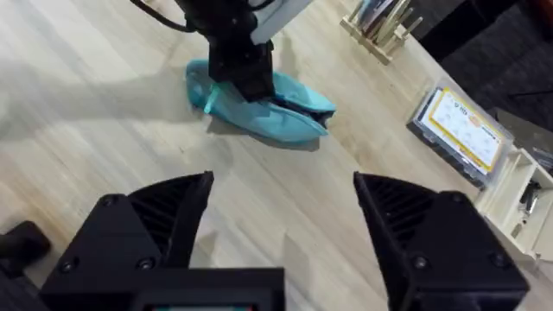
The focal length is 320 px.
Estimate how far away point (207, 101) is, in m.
0.471
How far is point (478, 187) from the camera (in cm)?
61.4
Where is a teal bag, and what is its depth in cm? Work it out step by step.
Location: (287, 117)
Edges: (186, 77), (325, 121)
Span in pixels = √((325 − 186)² + (121 − 77)²) = 146 px
Actual span ≈ 22.2 cm
Depth = focal length × actual span / span in pixels = 320 × 22.2 / 146 = 48.7 cm
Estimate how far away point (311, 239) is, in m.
0.496
